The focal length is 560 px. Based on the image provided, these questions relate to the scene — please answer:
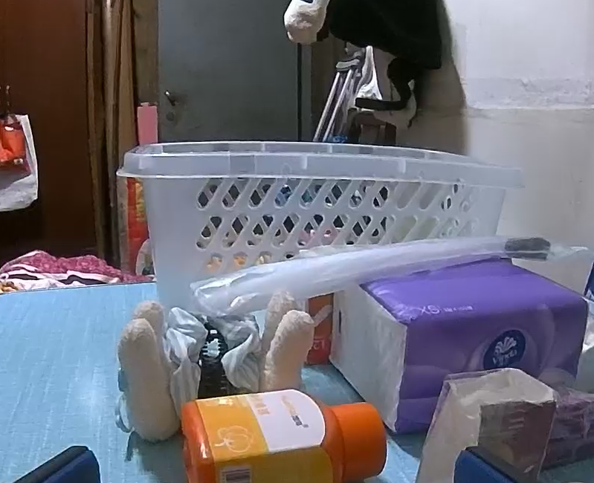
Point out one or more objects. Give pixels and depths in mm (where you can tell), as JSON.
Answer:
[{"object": "orange bottle", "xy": [276, 460], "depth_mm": 186}, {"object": "blue worktop", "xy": [39, 348], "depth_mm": 348}, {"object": "purple tissue pack", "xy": [477, 334], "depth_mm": 251}, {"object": "small wrapped tissue packet", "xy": [485, 438]}, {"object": "white lattice basket", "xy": [314, 215], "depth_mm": 350}, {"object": "long clear plastic bag", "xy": [381, 263]}]

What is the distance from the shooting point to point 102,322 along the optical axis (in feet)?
1.316

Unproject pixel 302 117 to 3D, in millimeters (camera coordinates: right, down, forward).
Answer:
(34, -657, 2893)

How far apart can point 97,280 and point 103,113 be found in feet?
5.159

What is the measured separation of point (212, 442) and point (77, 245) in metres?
2.400

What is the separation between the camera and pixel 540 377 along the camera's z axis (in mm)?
269

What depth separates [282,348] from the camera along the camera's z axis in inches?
9.96

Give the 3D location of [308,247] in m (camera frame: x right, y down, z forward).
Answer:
(0.007, 0.004, 0.355)

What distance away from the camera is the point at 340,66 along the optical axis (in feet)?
6.903

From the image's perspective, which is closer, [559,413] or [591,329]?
[559,413]

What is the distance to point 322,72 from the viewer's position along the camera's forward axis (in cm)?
270.7

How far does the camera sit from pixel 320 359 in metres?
0.338

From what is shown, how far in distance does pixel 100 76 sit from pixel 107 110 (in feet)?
0.568

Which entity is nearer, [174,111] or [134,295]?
[134,295]

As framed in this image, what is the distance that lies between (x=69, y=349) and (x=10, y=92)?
2.254 m

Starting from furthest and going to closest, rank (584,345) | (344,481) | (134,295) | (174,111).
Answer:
(174,111) > (134,295) > (584,345) > (344,481)

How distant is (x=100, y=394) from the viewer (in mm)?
291

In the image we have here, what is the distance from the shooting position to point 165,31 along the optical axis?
256.7cm
